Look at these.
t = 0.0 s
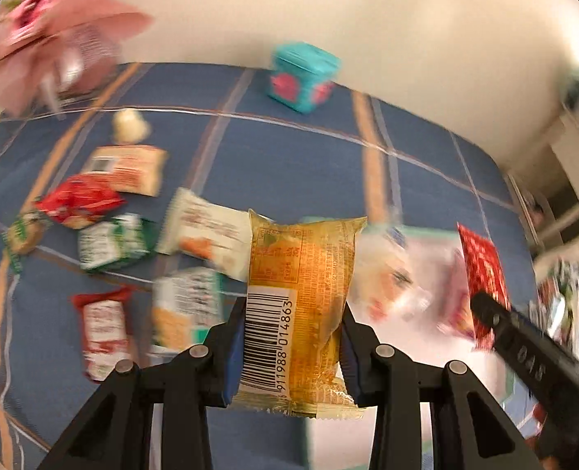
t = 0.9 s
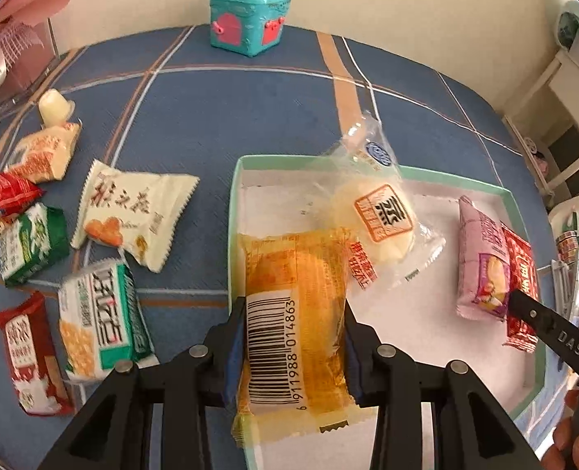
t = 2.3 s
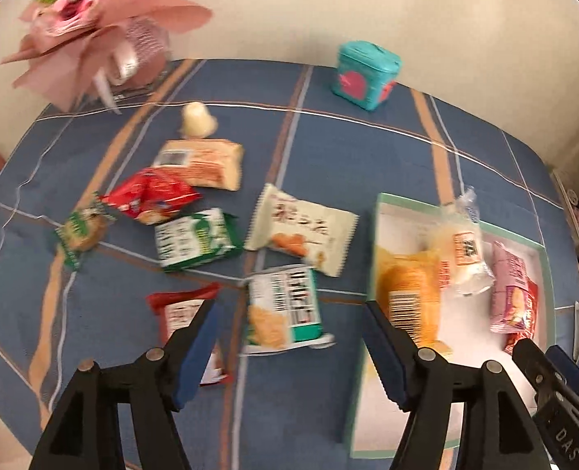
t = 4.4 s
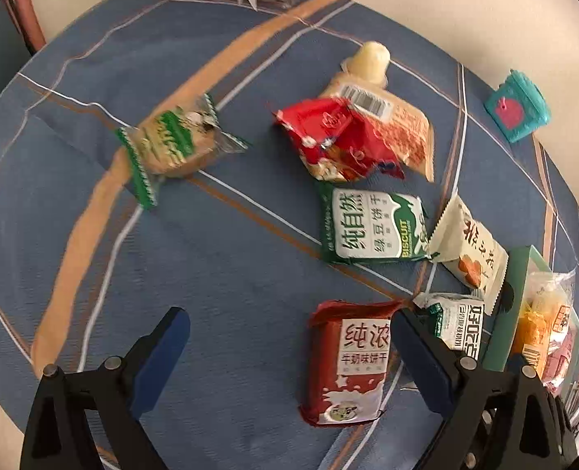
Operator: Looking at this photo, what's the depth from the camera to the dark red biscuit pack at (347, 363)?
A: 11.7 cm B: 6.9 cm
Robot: A: 11.7 cm
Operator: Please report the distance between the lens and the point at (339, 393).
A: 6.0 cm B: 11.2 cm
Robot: B: 11.2 cm
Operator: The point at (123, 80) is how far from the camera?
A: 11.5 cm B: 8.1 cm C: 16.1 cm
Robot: C: 16.1 cm
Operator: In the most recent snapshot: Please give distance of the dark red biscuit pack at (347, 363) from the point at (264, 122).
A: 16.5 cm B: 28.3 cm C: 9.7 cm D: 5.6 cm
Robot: A: 16.5 cm
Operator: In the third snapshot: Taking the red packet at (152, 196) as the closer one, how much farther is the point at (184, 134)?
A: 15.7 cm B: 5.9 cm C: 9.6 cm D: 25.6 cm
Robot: C: 9.6 cm
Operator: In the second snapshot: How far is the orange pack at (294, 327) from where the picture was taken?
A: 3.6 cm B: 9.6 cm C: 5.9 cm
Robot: B: 9.6 cm
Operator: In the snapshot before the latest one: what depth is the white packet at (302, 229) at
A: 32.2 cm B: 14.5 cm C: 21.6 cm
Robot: C: 21.6 cm
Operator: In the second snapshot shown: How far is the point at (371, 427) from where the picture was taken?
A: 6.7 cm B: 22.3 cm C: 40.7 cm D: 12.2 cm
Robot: D: 12.2 cm
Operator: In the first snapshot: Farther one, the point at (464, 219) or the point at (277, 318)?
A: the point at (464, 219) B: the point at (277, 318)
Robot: A: the point at (464, 219)
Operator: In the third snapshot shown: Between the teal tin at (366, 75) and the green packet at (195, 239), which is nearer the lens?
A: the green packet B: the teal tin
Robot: A: the green packet
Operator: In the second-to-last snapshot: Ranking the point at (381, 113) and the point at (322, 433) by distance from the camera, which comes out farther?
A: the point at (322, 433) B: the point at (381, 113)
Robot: B: the point at (381, 113)
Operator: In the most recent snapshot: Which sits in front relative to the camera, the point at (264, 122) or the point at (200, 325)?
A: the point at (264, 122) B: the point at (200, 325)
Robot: B: the point at (200, 325)
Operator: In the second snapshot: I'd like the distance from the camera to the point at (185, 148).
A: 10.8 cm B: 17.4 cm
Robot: B: 17.4 cm
